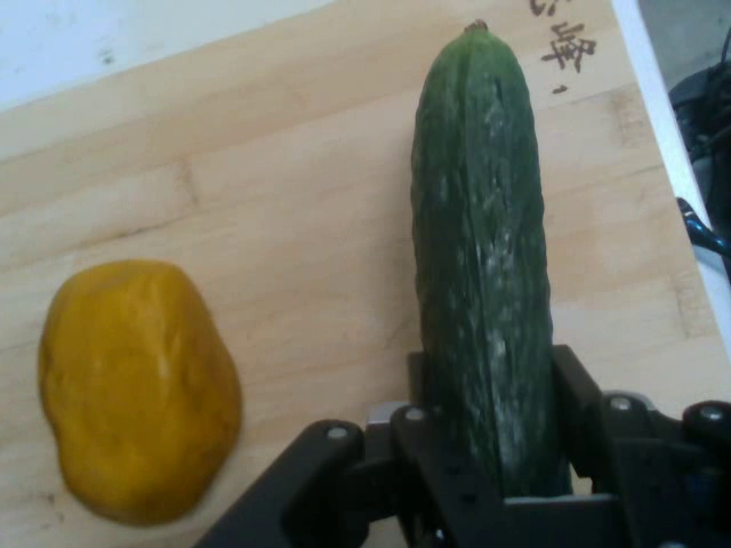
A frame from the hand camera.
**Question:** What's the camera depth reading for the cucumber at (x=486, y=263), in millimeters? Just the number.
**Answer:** 165

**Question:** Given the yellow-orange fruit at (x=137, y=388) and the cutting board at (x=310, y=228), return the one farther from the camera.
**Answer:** cutting board

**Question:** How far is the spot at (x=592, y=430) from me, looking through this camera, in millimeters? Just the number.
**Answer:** 138

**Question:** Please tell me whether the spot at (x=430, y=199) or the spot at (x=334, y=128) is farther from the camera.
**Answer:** spot at (x=334, y=128)

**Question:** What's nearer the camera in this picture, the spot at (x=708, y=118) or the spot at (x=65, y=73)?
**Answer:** spot at (x=65, y=73)

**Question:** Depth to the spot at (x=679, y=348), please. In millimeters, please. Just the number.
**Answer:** 249

